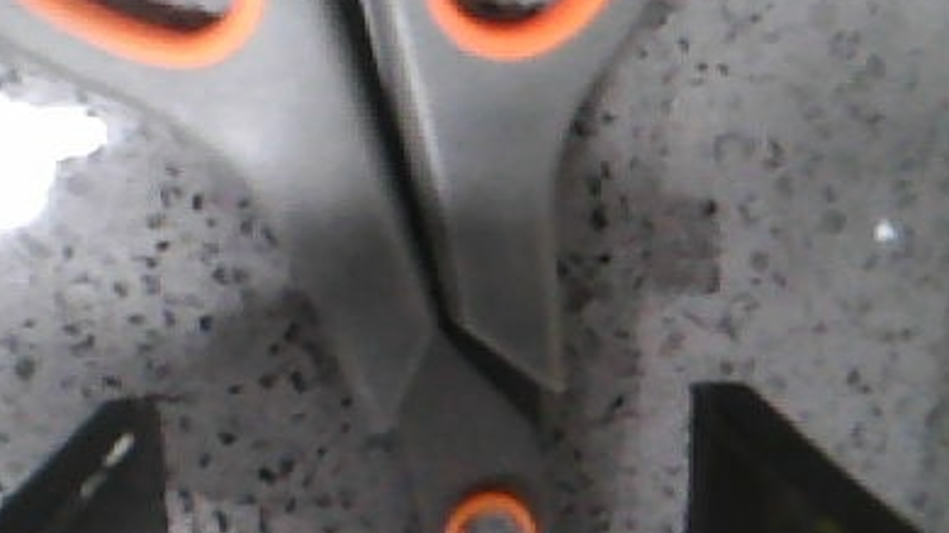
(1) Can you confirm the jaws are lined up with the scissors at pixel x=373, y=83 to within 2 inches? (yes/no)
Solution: Yes.
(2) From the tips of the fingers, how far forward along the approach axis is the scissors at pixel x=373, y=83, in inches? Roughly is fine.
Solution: 1 inch.
